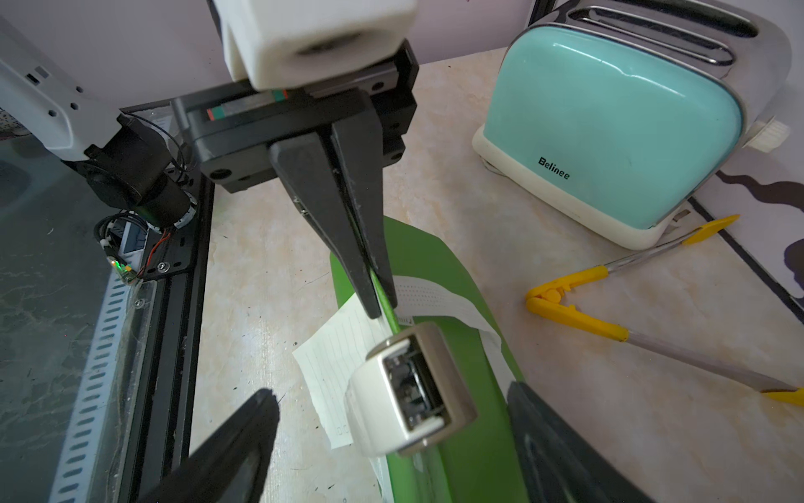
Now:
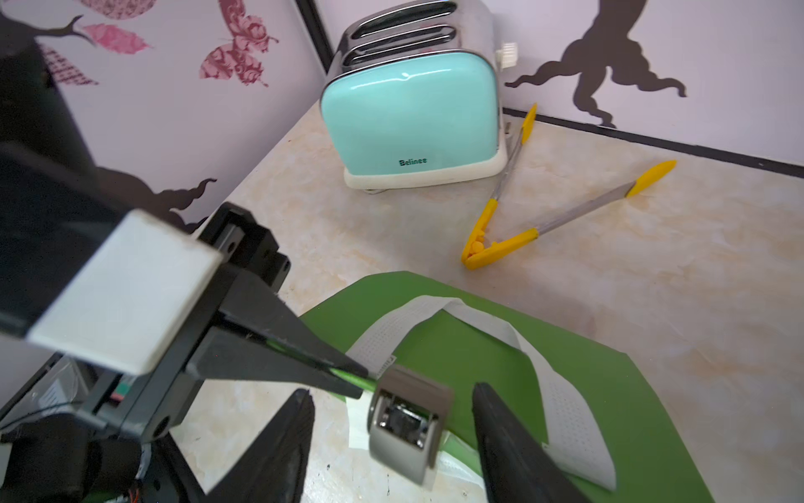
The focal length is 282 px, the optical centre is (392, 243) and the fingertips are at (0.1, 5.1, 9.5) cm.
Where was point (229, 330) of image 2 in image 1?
[325, 150]
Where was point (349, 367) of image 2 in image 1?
[387, 286]
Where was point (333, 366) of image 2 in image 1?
[375, 270]
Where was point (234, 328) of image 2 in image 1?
[330, 153]
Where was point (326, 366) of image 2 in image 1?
[370, 264]
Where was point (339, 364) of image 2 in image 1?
[381, 275]
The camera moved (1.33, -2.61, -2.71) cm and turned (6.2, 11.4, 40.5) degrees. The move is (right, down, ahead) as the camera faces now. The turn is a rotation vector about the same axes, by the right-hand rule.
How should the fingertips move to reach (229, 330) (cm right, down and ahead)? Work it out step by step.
In image 1: (325, 150)
Lens distortion: small, but non-square pixels can throw off triangulation
Estimated depth ≈ 13.4 cm
Right of the camera ≈ -7.8 cm
Down from the camera ≈ 3.9 cm
Offset = (right, down, depth) - fingertips = (-7.8, 3.9, 13.4) - (0.1, 5.1, 9.5) = (-7.9, -1.2, 3.9) cm
Would closing now pinch that exact spot? no
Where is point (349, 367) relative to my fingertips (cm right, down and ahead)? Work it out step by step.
In image 1: (387, 286)
Lens distortion: small, but non-square pixels can throw off triangulation
Estimated depth ≈ 15.0 cm
Right of the camera ≈ -2.3 cm
Down from the camera ≈ 6.1 cm
Offset = (right, down, depth) - fingertips = (-2.3, 6.1, 15.0) - (0.1, 5.1, 9.5) = (-2.4, 1.0, 5.5) cm
Would closing now pinch that exact spot? no
